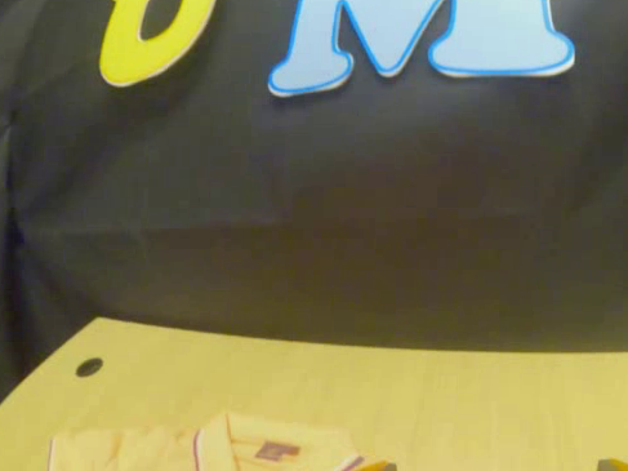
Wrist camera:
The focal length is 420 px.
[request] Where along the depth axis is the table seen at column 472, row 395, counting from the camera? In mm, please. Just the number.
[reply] 406
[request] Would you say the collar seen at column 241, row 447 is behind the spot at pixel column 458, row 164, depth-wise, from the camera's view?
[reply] no
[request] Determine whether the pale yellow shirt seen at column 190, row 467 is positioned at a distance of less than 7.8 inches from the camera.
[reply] no
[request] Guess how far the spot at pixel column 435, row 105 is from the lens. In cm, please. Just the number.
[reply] 45.1
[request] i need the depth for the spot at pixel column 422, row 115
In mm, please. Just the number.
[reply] 462
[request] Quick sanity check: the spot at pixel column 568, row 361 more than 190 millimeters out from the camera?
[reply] yes
